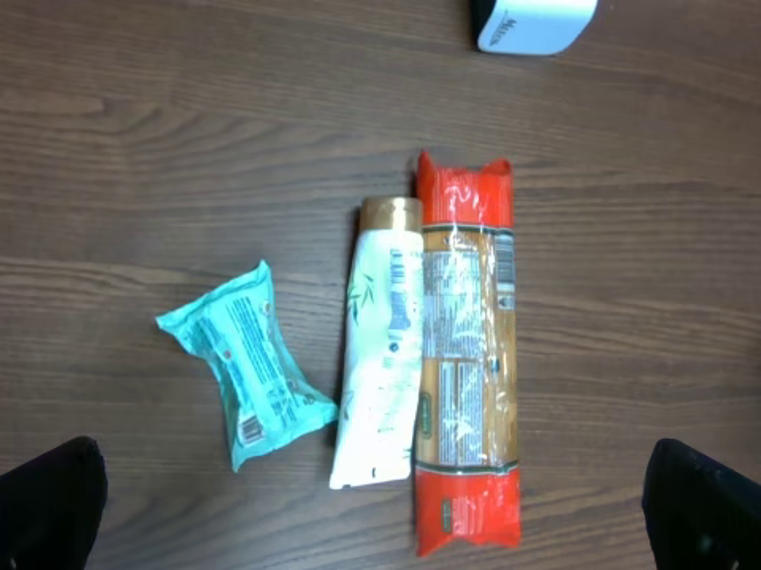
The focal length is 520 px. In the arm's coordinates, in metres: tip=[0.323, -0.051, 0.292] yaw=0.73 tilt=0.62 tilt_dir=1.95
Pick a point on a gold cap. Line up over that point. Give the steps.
Gold cap: at (390, 212)
Spot straight below the gripper: (271, 379)
Gap right in the image ≈ 0.080 m
Gap up in the image ≈ 0.120 m
Image right, in the arm's axes = (cos(yaw), sin(yaw)) = (cos(0.73), sin(0.73)) = (0.745, 0.667)
Image up, in the arm's axes = (-sin(yaw), cos(yaw)) = (-0.667, 0.745)
Move = gap right · image right + gap up · image up = 0.080 · (0.745, 0.667) + 0.120 · (-0.667, 0.745) = (-0.020, 0.143) m
Goal = tip + move = (0.323, -0.051) + (-0.020, 0.143) = (0.303, 0.092) m
Length of the move = √((-0.020)² + 0.143²) = 0.144 m
Already lined up (within 0.02 m)? 0.144 ≥ 0.02, so no
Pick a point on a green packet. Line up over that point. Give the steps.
Green packet: at (225, 326)
Spot straight below the gripper: (271, 379)
Gap right in the image ≈ -0.032 m
Gap up in the image ≈ 0.035 m
Image right, in the arm's axes = (cos(yaw), sin(yaw)) = (cos(0.73), sin(0.73)) = (0.745, 0.667)
Image up, in the arm's axes = (-sin(yaw), cos(yaw)) = (-0.667, 0.745)
Move = gap right · image right + gap up · image up = -0.032 · (0.745, 0.667) + 0.035 · (-0.667, 0.745) = (-0.047, 0.005) m
Goal = tip + move = (0.323, -0.051) + (-0.047, 0.005) = (0.276, -0.046) m
Length of the move = √((-0.047)² + 0.005²) = 0.047 m
Already lined up (within 0.02 m)? 0.047 ≥ 0.02, so no
